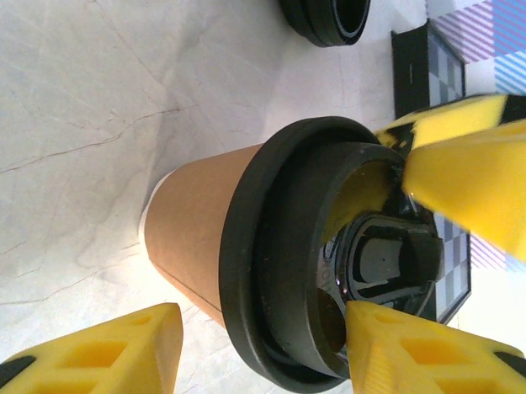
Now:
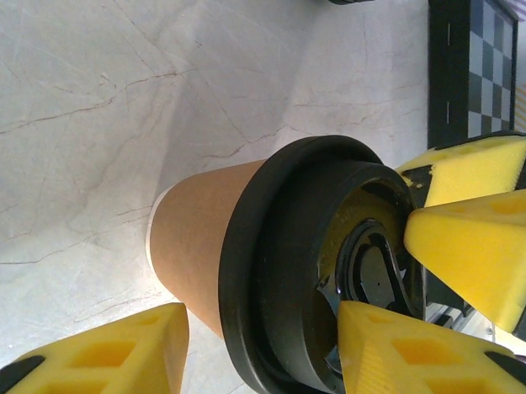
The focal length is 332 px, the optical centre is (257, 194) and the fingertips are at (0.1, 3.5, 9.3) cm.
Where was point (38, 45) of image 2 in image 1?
[53, 83]
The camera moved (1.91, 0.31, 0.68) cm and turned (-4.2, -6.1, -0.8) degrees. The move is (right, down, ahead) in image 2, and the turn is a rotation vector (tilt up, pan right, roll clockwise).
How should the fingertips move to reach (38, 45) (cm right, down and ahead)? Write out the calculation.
Same point in image 1: (53, 83)
Lens distortion: small
Without the rotation = (53, 83) rotated by (4.2, 6.1, 0.8) degrees = (96, 60)
Disparity in x = 96 - 38 = 58 px
Pixels from centre = 96 - 257 = -161 px
Depth = (focal length × move right - pixels from centre × move ahead) / disparity = (332 × 1.91 - (-161) × 0.68) / 58 = (634.12 - (-109.48)) / 58 = 743.6 / 58 = 12.8 cm
Right of the camera ≈ -8.6 cm
Down from the camera ≈ -5.8 cm
Offset = (right, down, depth) - fingertips = (-8.6, -5.8, 12.8) - (0.1, 3.5, 9.3) = (-8.7, -9.3, 3.5) cm
Between the fingers? no
